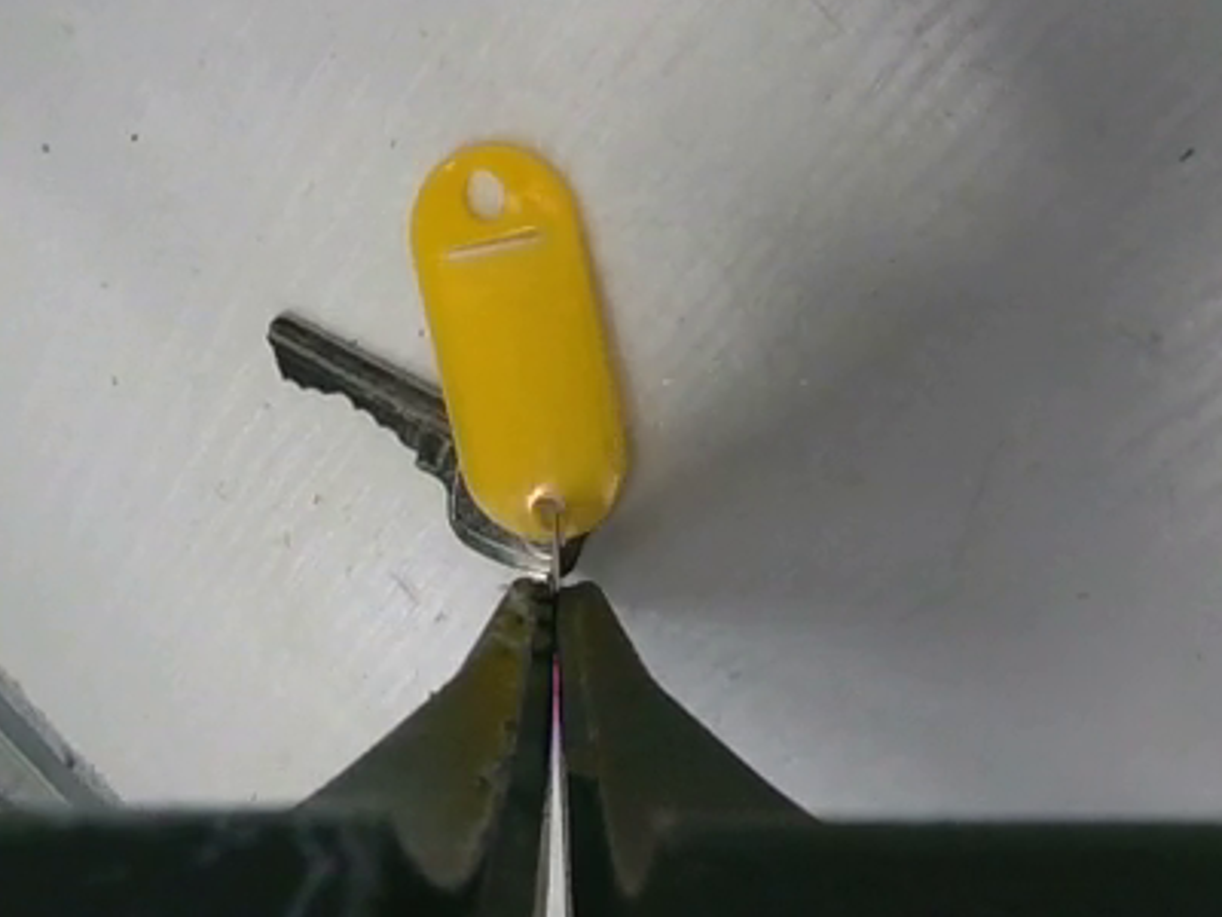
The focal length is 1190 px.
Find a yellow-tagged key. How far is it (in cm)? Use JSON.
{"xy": [499, 243], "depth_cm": 14.0}
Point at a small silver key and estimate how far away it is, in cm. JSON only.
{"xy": [325, 365], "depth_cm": 16.0}
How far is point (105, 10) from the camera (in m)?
0.158
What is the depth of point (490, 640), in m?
0.121
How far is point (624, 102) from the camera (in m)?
0.134
